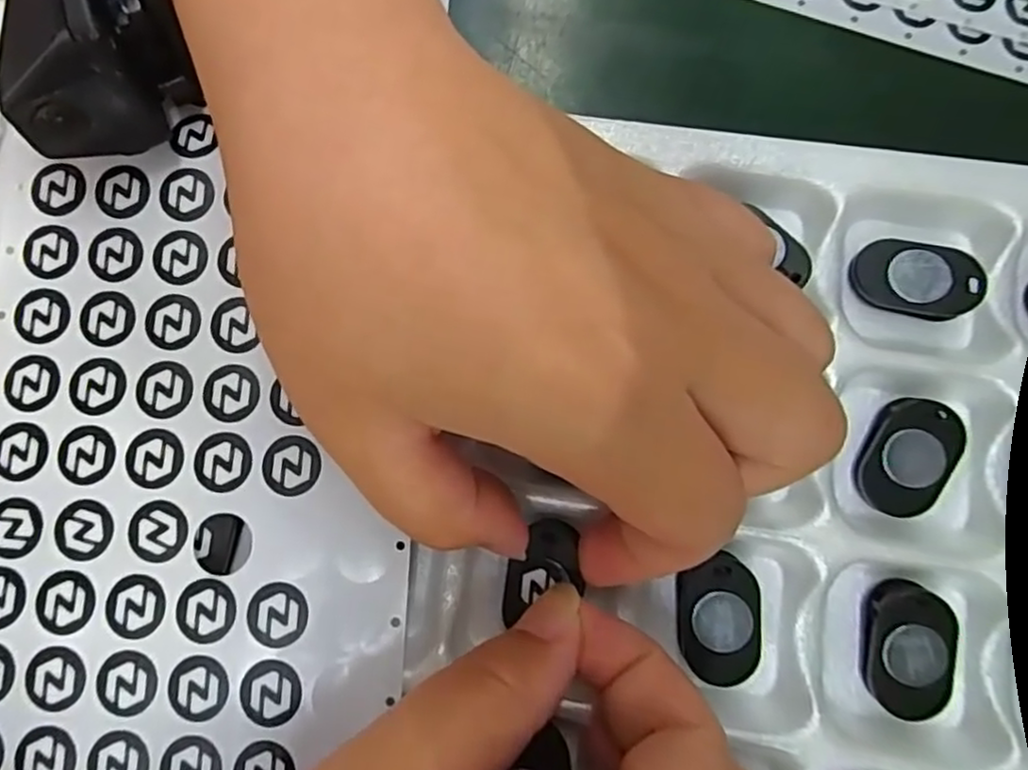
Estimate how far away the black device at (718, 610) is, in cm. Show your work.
Edges: (720, 551), (724, 687)
Physical size ≈ 3.1 cm
Size in the image = √((724 - 720)² + (687 - 551)²) = 136 px
Focal length ≈ 690 px
Distance from the camera = focal length × physical size / size in the image = 690 × 3.1 / 136 = 15.7 cm
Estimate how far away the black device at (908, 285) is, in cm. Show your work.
Edges: (848, 268), (986, 290)
Physical size ≈ 3.5 cm
Size in the image = √((986 - 848)² + (290 - 268)²) = 140 px
Distance from the camera = focal length × physical size / size in the image = 690 × 3.5 / 140 = 17.2 cm
